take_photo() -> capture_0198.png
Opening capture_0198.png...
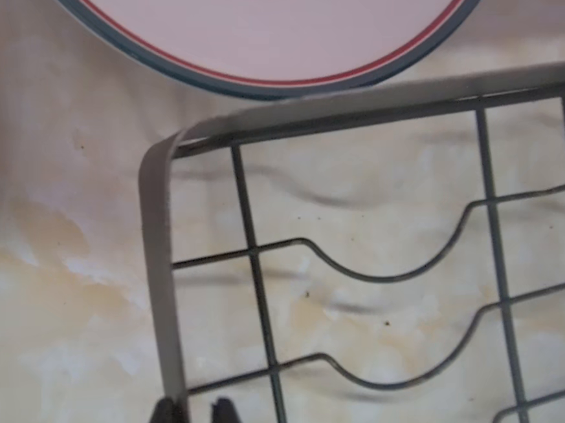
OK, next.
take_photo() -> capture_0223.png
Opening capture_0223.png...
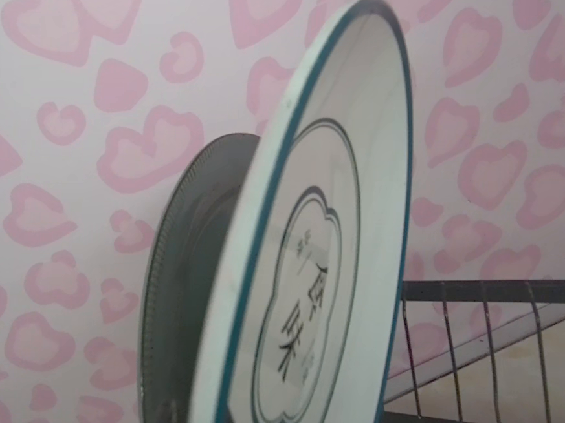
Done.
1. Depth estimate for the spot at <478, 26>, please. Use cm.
roughly 42.4 centimetres
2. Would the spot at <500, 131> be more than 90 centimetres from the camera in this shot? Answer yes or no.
no
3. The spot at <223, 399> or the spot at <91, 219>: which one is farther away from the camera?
the spot at <91, 219>
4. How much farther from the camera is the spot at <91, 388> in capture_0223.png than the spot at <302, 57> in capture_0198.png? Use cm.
31.4 centimetres
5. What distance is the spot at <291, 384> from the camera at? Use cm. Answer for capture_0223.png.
roughly 16.1 centimetres
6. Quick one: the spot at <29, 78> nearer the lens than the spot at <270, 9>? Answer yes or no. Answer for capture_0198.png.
yes
